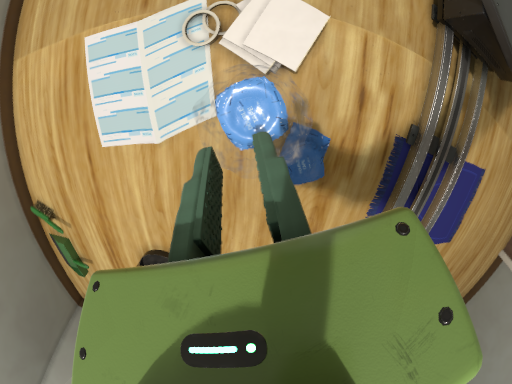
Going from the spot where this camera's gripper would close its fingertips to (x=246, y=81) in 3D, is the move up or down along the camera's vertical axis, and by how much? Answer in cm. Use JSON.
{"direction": "up", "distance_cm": 13.1}

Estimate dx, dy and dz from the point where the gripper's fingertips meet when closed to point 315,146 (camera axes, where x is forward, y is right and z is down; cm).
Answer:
(34.5, 16.0, -7.8)

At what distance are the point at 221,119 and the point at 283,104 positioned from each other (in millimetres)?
99

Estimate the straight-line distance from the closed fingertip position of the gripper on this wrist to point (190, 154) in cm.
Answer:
41.3

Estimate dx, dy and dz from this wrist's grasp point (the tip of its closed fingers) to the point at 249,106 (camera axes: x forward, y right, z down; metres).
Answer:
(0.157, 0.004, -0.097)

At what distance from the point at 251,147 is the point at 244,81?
107 millimetres

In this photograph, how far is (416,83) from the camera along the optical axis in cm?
39.5

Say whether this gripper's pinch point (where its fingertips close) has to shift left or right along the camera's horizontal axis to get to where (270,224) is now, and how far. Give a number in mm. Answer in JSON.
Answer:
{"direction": "right", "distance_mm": 19}

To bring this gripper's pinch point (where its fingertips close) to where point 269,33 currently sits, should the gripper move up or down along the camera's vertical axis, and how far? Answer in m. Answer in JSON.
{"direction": "up", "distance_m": 0.292}

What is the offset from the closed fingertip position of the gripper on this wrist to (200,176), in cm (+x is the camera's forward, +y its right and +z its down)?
(-4.0, -1.4, 2.6)

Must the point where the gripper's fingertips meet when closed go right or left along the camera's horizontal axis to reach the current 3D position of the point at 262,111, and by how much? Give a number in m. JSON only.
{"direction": "right", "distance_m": 0.024}

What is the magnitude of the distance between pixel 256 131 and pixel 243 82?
8.1 centimetres

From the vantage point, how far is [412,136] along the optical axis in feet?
1.503

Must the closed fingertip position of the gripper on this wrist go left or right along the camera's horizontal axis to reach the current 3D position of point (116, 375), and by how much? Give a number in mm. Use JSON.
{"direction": "left", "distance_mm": 21}

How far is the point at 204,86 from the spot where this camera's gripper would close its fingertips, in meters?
0.375

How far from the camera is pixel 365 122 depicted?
1.521 ft

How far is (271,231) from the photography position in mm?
74

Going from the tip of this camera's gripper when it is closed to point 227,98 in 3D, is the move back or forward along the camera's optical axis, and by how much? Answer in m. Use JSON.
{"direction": "forward", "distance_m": 0.147}

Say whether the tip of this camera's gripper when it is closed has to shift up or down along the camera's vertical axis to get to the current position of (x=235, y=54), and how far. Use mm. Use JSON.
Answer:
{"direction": "up", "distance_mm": 280}

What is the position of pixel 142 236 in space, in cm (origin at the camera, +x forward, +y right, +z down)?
(66.4, -41.4, 16.2)
